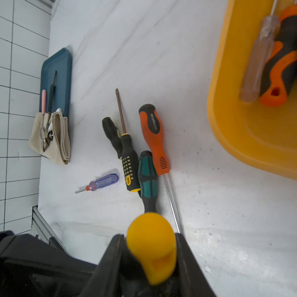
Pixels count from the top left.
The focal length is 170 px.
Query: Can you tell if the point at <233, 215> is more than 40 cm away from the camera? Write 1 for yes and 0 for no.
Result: 0
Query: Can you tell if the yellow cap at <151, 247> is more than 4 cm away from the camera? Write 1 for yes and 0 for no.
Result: 1
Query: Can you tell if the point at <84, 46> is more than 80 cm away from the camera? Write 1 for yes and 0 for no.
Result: 0
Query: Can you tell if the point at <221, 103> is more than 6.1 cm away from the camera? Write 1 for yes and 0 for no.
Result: 1
